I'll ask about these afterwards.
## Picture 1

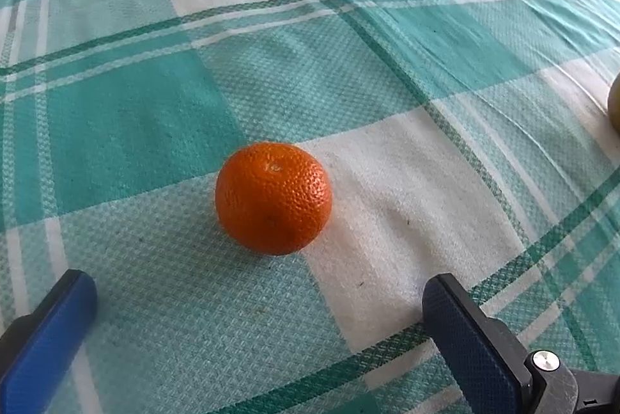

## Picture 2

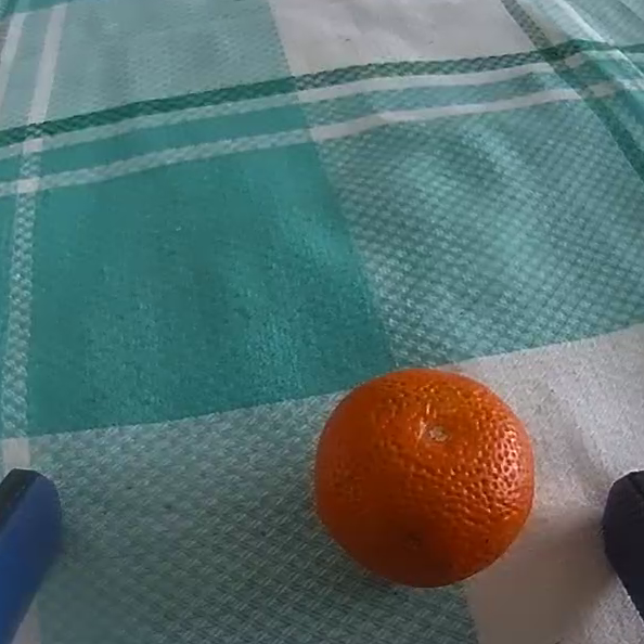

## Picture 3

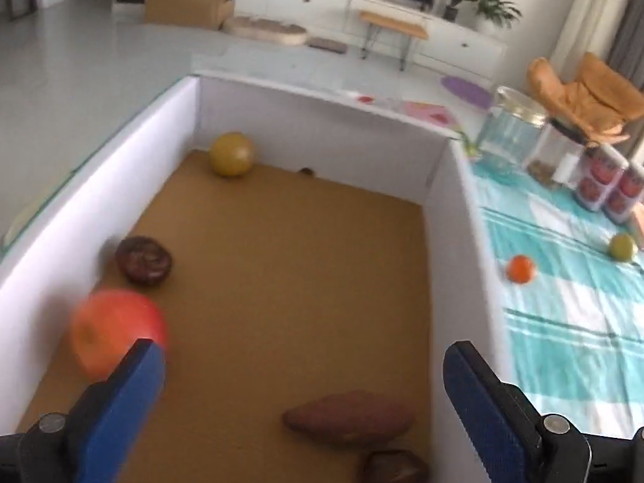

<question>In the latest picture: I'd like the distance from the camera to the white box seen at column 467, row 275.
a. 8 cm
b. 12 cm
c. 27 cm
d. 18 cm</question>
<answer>c</answer>
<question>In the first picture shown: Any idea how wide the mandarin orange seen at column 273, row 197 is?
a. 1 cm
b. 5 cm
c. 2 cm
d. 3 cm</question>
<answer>d</answer>
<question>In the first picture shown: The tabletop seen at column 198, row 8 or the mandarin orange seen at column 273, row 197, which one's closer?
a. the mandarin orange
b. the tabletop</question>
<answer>a</answer>
